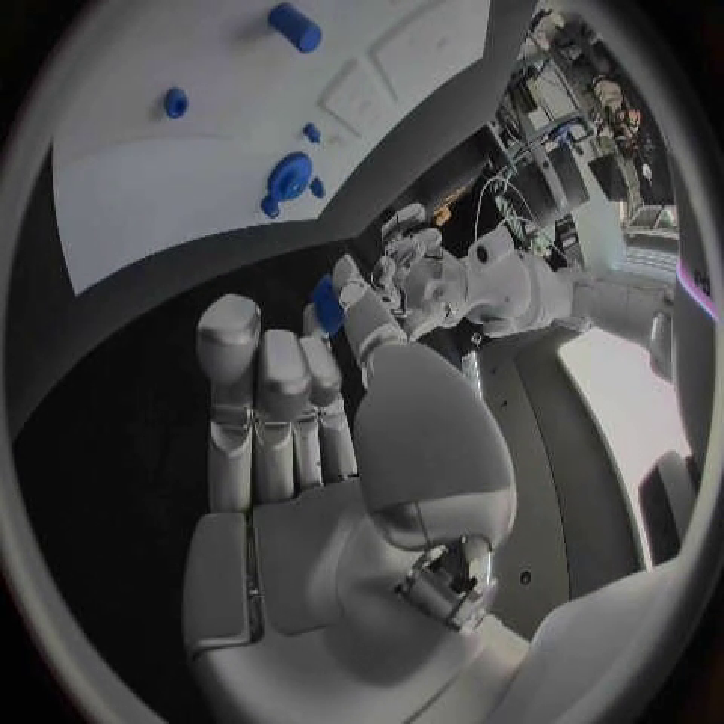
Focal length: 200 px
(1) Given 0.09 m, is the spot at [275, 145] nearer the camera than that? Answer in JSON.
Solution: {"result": false}
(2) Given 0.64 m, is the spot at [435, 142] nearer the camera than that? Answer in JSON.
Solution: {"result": true}
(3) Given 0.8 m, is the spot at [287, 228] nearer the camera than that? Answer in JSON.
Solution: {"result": true}
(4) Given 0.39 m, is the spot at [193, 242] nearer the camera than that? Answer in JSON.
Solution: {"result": true}
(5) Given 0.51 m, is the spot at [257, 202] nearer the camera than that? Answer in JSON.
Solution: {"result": true}
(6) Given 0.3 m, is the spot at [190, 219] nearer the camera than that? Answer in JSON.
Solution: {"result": true}
